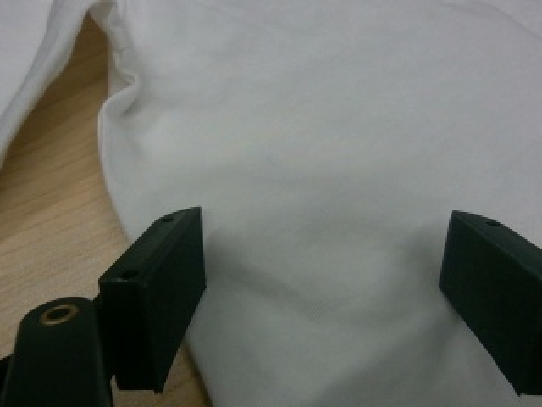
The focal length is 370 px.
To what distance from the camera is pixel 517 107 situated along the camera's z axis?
133 millimetres

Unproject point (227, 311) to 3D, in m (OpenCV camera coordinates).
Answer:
(-0.011, 0.027, 0.093)

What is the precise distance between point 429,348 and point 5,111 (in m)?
0.152

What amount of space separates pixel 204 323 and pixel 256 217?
0.119 ft

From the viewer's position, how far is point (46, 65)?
135 millimetres

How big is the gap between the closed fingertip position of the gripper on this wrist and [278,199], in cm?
1.5

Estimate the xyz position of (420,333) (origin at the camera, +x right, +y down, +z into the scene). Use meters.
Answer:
(0.040, 0.035, 0.096)

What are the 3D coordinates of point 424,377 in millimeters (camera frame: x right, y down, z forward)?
(39, 45, 92)

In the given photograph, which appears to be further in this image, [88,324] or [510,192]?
[510,192]

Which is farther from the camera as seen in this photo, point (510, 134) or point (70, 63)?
point (70, 63)

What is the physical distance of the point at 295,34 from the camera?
0.510 ft

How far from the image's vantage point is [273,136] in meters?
0.129

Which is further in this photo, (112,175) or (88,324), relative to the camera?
(112,175)

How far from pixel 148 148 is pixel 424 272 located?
3.83 inches

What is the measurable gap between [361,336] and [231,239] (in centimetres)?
4.5

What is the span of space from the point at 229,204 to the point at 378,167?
0.051m

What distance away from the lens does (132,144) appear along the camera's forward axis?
0.129m

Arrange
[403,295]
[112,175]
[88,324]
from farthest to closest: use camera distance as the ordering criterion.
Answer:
1. [112,175]
2. [403,295]
3. [88,324]

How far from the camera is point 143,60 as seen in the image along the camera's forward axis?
15.2 cm

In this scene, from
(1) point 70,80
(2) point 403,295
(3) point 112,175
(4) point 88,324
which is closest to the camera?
(4) point 88,324

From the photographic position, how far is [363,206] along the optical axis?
0.115 metres

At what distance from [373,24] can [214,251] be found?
12.2cm

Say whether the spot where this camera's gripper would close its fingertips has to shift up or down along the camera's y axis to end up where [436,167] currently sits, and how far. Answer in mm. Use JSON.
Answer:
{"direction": "up", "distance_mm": 20}

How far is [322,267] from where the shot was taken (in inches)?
4.15

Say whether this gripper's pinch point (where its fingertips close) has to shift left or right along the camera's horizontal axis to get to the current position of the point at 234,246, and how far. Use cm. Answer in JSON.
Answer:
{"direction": "left", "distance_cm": 2.5}

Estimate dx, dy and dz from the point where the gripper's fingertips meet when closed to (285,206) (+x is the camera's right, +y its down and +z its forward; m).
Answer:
(-0.010, -0.007, 0.002)

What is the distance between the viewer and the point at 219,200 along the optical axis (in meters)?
0.117
